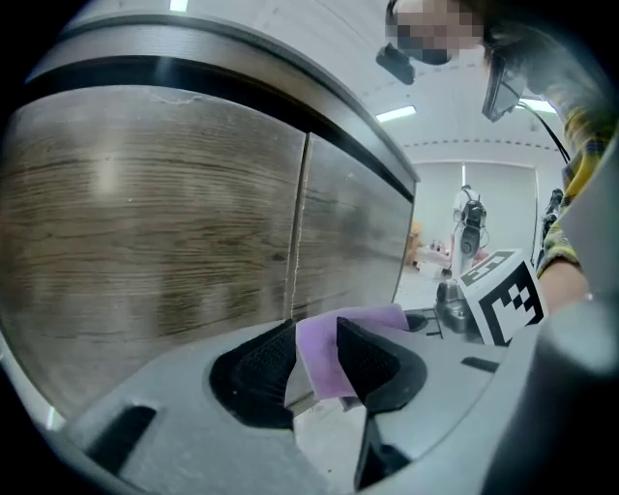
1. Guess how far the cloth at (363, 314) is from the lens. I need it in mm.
Approximately 148 millimeters.
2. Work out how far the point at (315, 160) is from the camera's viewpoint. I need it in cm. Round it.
I'd say 14 centimeters.
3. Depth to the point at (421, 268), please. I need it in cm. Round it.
That's 232 centimeters.
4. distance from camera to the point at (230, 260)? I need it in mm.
Maybe 109 millimeters.
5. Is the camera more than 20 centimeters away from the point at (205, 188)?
No
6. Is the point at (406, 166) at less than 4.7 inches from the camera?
No
